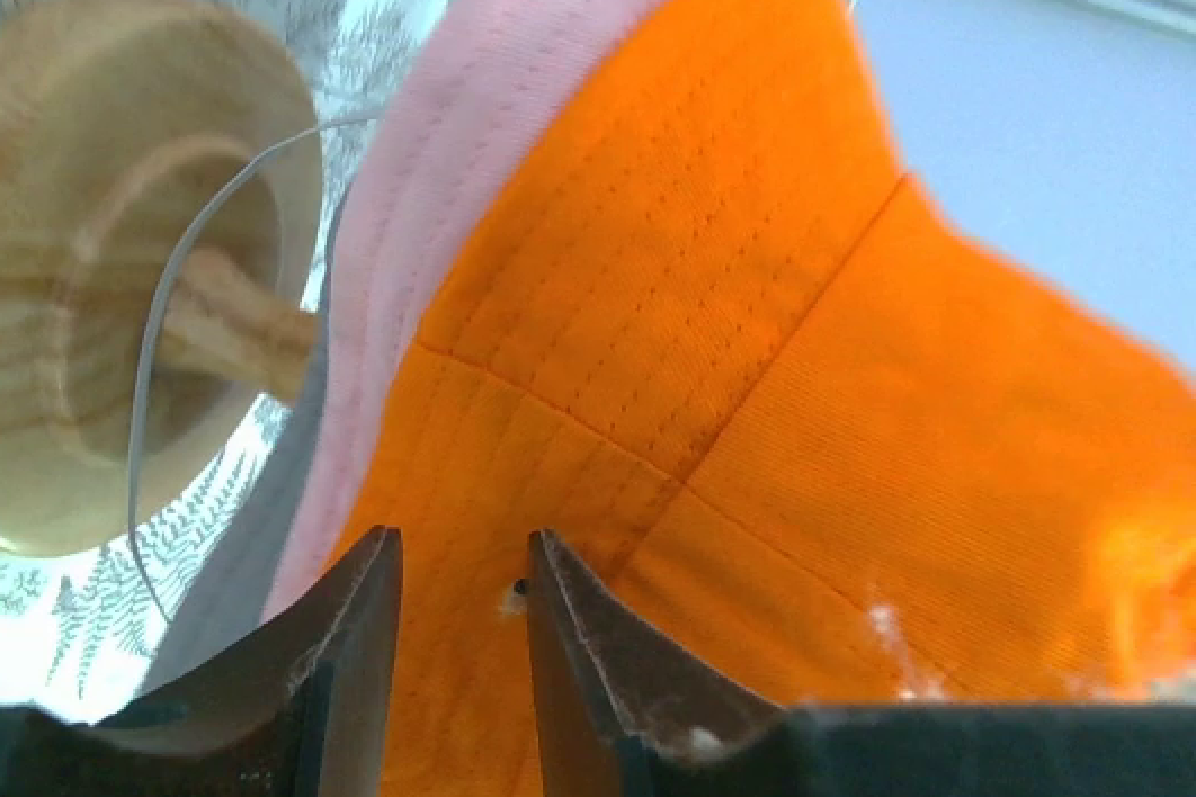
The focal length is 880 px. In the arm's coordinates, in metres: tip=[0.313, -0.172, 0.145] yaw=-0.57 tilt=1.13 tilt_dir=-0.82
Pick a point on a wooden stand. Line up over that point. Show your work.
Wooden stand: at (32, 201)
Going straight down, the gripper lands at: (459, 537)
Offset right in the image ≈ 0.026 m (measured in the arm's xy plane; from this camera angle, the point appears left of the landing spot)
Offset up in the image ≈ 0.004 m
Image right, in the arm's axes = (cos(yaw), sin(yaw)) = (cos(-0.57), sin(-0.57)) = (0.842, -0.540)
Image up, in the arm's axes = (-sin(yaw), cos(yaw)) = (0.540, 0.842)
Move = offset right × image right + offset up × image up = 0.026 × (0.842, -0.540) + 0.004 × (0.540, 0.842) = (0.024, -0.011) m
Goal = tip + move = (0.313, -0.172) + (0.024, -0.011) = (0.337, -0.183) m
Length of the move = √(0.024² + (-0.011)²) = 0.026 m
Lined up before moving (within 0.02 m)? 0.026 ≥ 0.02, so no
